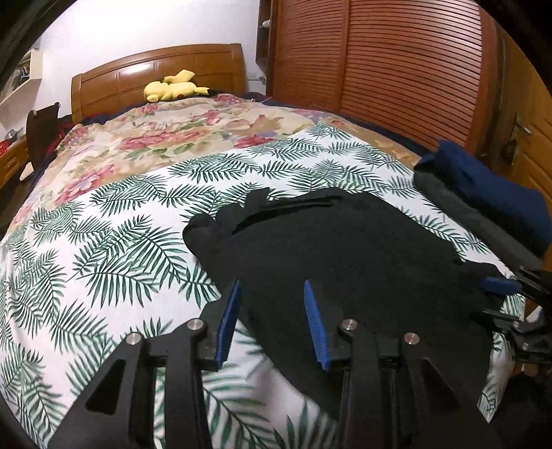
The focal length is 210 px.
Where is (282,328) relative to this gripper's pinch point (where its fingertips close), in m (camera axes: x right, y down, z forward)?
(0.007, 0.035, 0.008)

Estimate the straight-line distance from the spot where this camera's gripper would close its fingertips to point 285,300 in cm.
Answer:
2.5

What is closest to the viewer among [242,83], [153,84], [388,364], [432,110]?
[388,364]

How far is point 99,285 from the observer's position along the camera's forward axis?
0.20 metres

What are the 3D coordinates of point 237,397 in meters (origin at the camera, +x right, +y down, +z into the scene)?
(-0.029, 0.135, 0.130)

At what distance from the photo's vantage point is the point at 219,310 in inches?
3.54

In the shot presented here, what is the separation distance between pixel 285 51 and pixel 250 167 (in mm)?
1270

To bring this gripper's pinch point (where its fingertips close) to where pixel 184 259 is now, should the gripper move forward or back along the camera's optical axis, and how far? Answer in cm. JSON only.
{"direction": "forward", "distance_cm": 11.8}

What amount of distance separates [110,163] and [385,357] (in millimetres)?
751

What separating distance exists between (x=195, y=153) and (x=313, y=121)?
0.41 metres

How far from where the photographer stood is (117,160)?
508mm

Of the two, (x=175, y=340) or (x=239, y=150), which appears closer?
(x=175, y=340)

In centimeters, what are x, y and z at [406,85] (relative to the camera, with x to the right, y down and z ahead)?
(52.5, -56.8, 56.3)

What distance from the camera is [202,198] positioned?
352 mm

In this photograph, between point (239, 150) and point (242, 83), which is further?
point (242, 83)

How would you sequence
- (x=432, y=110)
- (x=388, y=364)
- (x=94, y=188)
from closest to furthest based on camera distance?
(x=388, y=364)
(x=94, y=188)
(x=432, y=110)

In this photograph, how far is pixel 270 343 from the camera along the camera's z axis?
0.14 m

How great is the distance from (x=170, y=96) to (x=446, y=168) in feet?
5.04

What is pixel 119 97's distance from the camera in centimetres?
101.7

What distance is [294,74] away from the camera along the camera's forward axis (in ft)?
3.65

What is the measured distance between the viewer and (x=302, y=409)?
122 mm

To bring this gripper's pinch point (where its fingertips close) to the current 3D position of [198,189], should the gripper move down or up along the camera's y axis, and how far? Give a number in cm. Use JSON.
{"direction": "up", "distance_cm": 10.9}

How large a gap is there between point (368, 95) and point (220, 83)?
4.045 feet

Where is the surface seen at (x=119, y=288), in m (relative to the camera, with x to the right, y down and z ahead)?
(-0.190, 0.073, 0.202)

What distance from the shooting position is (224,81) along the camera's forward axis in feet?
4.62

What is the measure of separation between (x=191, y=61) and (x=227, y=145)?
1336mm

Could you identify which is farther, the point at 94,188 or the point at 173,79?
the point at 173,79
